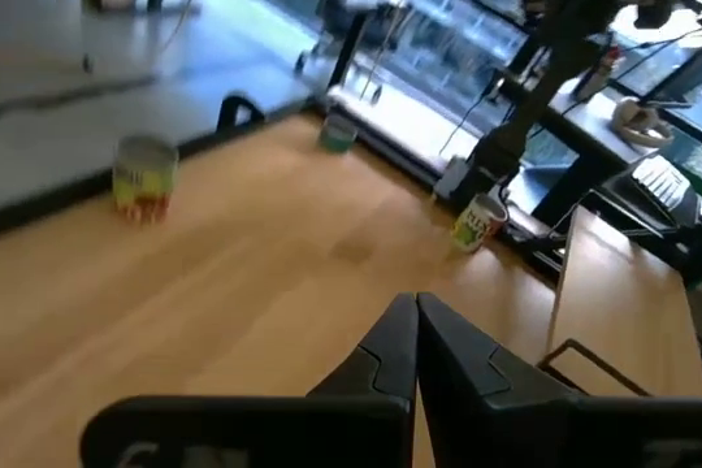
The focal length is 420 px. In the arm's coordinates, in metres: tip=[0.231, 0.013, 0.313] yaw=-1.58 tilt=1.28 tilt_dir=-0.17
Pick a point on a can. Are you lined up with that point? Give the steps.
Can: at (147, 155)
Going straight down, the gripper lands: below the picture
Offset right in the picture ≈ -0.163 m
Offset up in the picture ≈ 0.341 m
Picture right, in the arm's axes = (cos(yaw), sin(yaw)) = (cos(-1.58), sin(-1.58)) = (-0.009, -1.000)
Picture up, in the arm's axes = (-sin(yaw), cos(yaw)) = (1.000, -0.009)
Move = offset right × picture right + offset up × picture up = -0.163 × (-0.009, -1.000) + 0.341 × (1.000, -0.009) = (0.342, 0.160) m
New position = tip + move = (0.231, 0.013) + (0.342, 0.160) = (0.573, 0.173) m
Distance to move = √(0.342² + 0.160²) = 0.378 m
Lined up (within 0.02 m)? 0.378 ≥ 0.02, so no
